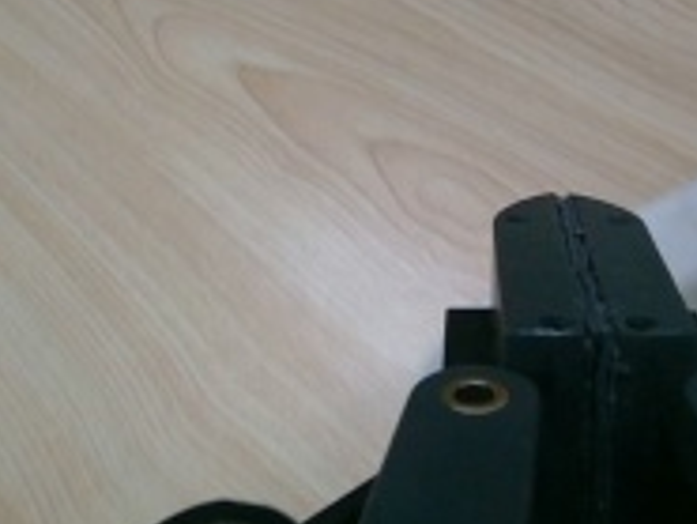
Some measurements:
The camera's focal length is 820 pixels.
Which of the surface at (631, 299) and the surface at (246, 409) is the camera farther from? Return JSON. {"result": "surface at (246, 409)"}
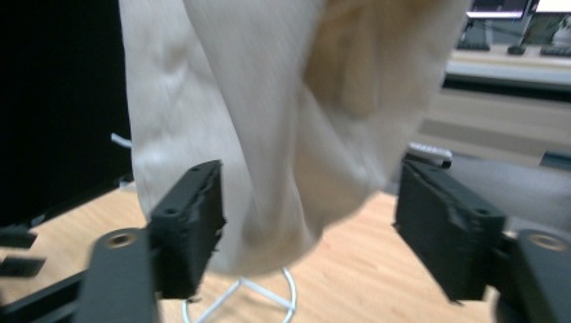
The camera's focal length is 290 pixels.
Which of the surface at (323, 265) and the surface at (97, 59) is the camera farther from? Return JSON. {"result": "surface at (97, 59)"}
